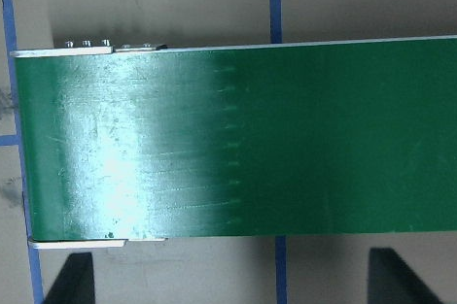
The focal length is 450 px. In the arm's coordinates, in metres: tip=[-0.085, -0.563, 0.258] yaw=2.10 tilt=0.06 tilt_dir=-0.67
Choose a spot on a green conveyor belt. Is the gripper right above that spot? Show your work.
Green conveyor belt: pixel (371, 136)
Where the gripper would land: (222, 141)
Error right in the image ≈ 0.115 m
Error up in the image ≈ 0.004 m
Image right, in the arm's axes = (cos(yaw), sin(yaw)) = (cos(2.10), sin(2.10)) = (-0.505, 0.863)
Image up, in the arm's axes = (-sin(yaw), cos(yaw)) = (-0.863, -0.505)
Move = error right × image right + error up × image up = 0.115 × (-0.505, 0.863) + 0.004 × (-0.863, -0.505) = (-0.062, 0.097) m
New position = tip + move = (-0.085, -0.563) + (-0.062, 0.097) = (-0.147, -0.466) m
Length of the move = √((-0.062)² + 0.097²) = 0.115 m
Lined up (within 0.02 m)? 0.115 ≥ 0.02, so no
